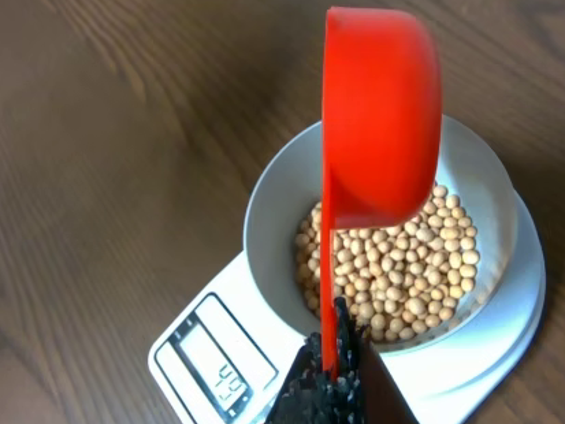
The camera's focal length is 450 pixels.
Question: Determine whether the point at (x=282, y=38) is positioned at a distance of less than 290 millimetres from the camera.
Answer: no

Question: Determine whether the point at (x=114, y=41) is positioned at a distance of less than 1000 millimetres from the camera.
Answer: yes

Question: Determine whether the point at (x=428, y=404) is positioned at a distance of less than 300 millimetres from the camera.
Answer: yes

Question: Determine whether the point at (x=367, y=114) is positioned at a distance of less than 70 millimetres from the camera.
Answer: no

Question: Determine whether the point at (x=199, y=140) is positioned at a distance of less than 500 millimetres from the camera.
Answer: yes

